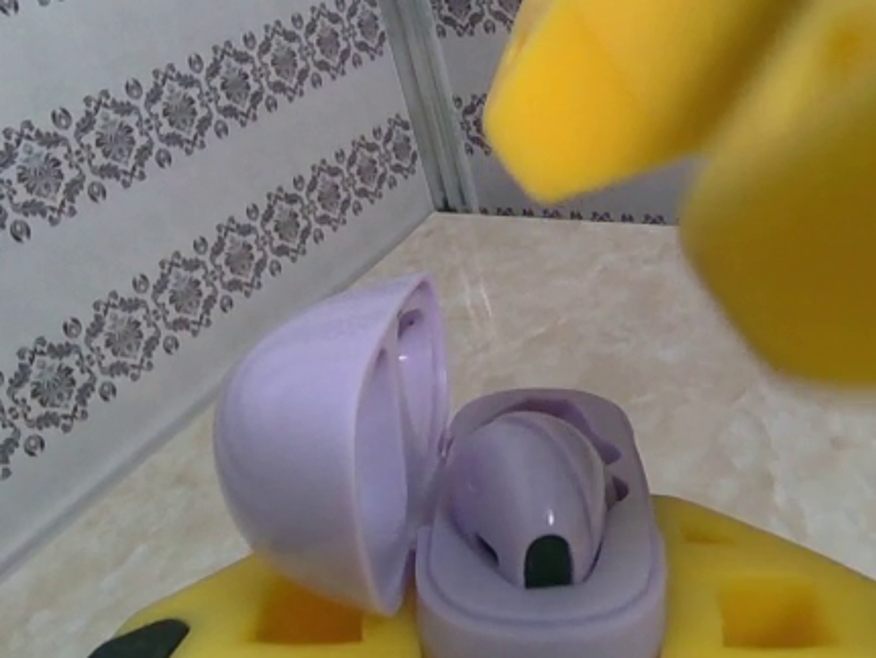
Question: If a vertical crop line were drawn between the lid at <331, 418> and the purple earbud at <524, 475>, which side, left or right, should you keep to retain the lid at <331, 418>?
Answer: Left.

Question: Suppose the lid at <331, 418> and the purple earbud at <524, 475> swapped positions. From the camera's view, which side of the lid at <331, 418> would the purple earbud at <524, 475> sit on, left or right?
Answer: Left.

